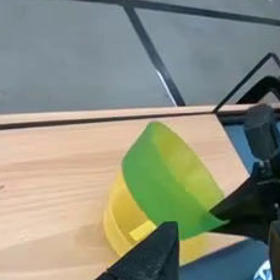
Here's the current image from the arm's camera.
How much depth separates the yellow-green bowl at (125, 225) from point (0, 92) in feet?
=> 3.6 ft.
Please report the distance between the lens and point (128, 38). I need it in feet.
=> 6.6 ft.
Find the distance between point (62, 21) and the camera. I need it in feet.
=> 6.1 ft.
How much more remote from the camera is point (242, 157) than point (65, 179) in feet?
=> 0.7 ft.
Estimate the real-world distance between point (183, 72) and point (64, 97). I need it in feet.
=> 2.3 ft.
What's the distance from my viewpoint to point (64, 97) in feet?
=> 5.3 ft.
